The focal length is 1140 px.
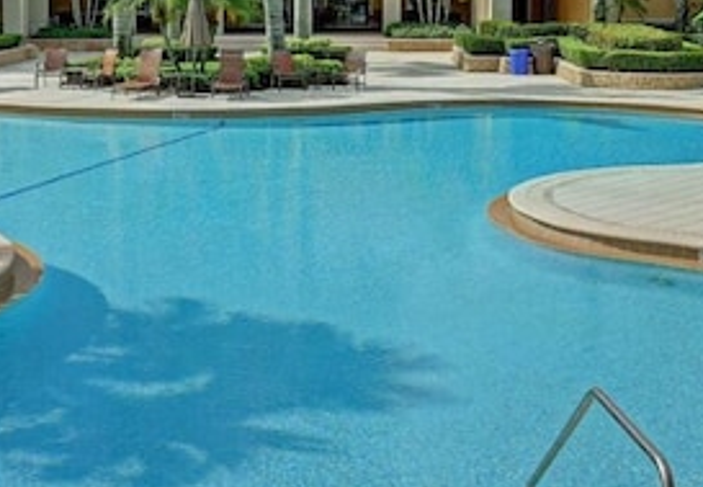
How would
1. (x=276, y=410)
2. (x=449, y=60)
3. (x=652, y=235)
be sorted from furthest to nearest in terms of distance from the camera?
(x=449, y=60) → (x=652, y=235) → (x=276, y=410)

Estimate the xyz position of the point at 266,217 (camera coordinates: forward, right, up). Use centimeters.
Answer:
(1320, -97, 31)

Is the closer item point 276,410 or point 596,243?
point 276,410

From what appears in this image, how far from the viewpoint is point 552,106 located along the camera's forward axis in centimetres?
2124

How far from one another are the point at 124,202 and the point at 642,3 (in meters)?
23.6

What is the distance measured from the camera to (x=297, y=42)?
27.1 m

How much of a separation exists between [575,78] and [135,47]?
10429 millimetres

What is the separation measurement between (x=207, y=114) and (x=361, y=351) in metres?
12.4

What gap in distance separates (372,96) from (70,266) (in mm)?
12148

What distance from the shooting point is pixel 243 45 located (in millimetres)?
33175

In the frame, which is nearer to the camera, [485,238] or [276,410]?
[276,410]

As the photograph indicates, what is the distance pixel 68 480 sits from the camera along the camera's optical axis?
6764 millimetres

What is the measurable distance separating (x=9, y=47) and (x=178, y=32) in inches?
278

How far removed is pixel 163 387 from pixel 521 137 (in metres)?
12.0

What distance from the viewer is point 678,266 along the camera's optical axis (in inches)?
409

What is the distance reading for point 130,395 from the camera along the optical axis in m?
7.98

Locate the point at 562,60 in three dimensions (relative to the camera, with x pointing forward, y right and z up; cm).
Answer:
(2727, 517, 447)

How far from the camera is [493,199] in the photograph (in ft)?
45.5

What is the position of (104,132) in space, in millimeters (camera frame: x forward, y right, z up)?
(19398, -4149, 1891)

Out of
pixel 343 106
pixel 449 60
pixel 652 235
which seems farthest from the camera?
pixel 449 60

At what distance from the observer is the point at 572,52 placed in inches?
1010

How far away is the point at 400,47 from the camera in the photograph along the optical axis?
33.9 meters
